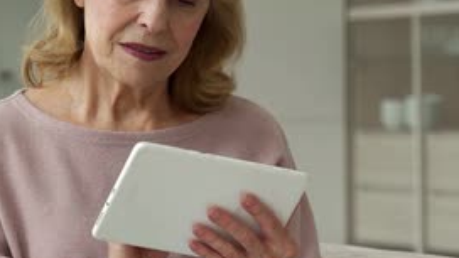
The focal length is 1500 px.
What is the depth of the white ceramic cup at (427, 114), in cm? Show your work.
Opposite edges: (403, 111), (441, 111)
Real span ≈ 16.0 cm
Apparent span = 441 - 403 = 38 px
Depth = focal length × real span / apparent span = 1500 × 16.0 / 38 = 631.6 cm
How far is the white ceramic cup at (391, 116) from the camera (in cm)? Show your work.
Opposite edges: (391, 97), (391, 131)
Real span ≈ 14.4 cm
Apparent span = 131 - 97 = 34 px
Depth = focal length × real span / apparent span = 1500 × 14.4 / 34 = 635.3 cm
